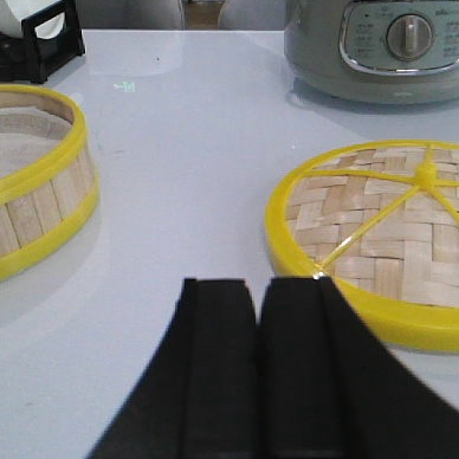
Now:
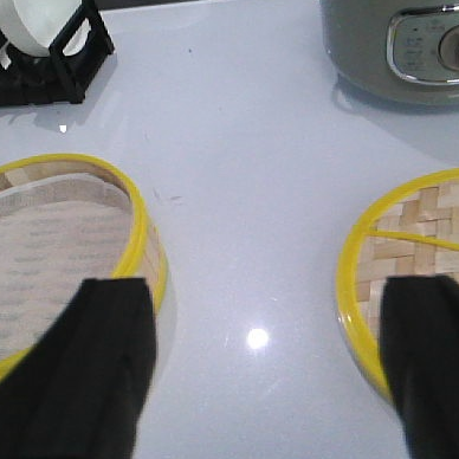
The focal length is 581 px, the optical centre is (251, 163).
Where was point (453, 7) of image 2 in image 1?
out of view
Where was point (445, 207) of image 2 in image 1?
[380, 157]
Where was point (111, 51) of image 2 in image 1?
[81, 53]
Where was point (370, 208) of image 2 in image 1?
[309, 161]
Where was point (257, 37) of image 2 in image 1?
[223, 56]
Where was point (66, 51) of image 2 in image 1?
[39, 32]
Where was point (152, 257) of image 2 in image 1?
[85, 173]
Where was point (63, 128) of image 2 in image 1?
hidden
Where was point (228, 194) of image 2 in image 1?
[173, 153]
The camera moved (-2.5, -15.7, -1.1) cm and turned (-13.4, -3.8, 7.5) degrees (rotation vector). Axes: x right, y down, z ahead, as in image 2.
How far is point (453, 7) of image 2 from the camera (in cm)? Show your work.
In image 1: out of view, so can't triangulate
Estimated depth ≈ 47.3 cm
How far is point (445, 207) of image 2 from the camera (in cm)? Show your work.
In image 1: (380, 157)
Lens distortion: small
Without the rotation = (380, 157) rotated by (13.4, 3.8, -7.5) degrees = (415, -3)
Parallax in y = -3 − 207 = -210 px
Pixels from centre = -3 − 163 = -166 px
Depth = (focal length × move down − pixels from centre × move ahead) / parallax = (581 × (-15.7) − (-166) × (-1.1)) / (-210) = (-9121.7 − 182.6) / (-210) = -9304.3 / (-210) = 44.3 cm
